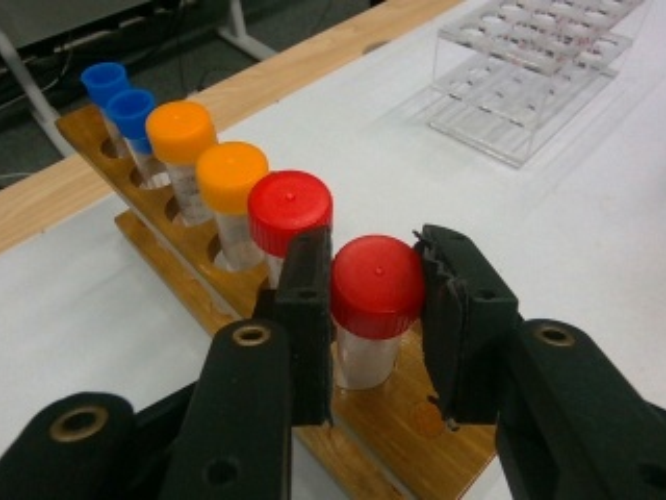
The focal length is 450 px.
1. I want the one farther from the camera, the point at (x=250, y=467) or the wooden rack at pixel (x=381, y=415). Answer in a sentence.
Checking the point at (x=250, y=467) against the wooden rack at pixel (x=381, y=415), the farther from the camera turns out to be the wooden rack at pixel (x=381, y=415).
2. From the camera, how far is the point at (x=96, y=228)? Answer in a sentence.
The depth of the point at (x=96, y=228) is 0.295 meters.
3. Is the point at (x=502, y=248) nearer to the point the photo was taken from than the point at (x=229, y=248)? (Y/N)
N.
4. Roughly how far is the wooden rack at pixel (x=381, y=415) from the point at (x=229, y=248) in the actual scene? Answer in a sentence.
The distance of the wooden rack at pixel (x=381, y=415) from the point at (x=229, y=248) is about 0.071 meters.
5. quick check: the point at (x=490, y=348) or the point at (x=144, y=244) closer to cam? Answer in a sentence.
Between the point at (x=144, y=244) and the point at (x=490, y=348), the nearer to the camera turns out to be the point at (x=490, y=348).
6. What is the distance between the camera and the point at (x=38, y=334)? Answer in a sentence.
By my estimate, the point at (x=38, y=334) is 0.246 meters from the camera.
7. In three-dimensional space, how far apart are the point at (x=96, y=228) and the point at (x=490, y=348)? Answer in a sentence.
Taking depth into account, the point at (x=96, y=228) and the point at (x=490, y=348) are 0.287 meters apart.
8. Measure how far the point at (x=250, y=467) and the point at (x=144, y=244) are from each other. Answer in a sentence.
A string stretched from the point at (x=250, y=467) to the point at (x=144, y=244) would measure 0.239 meters.
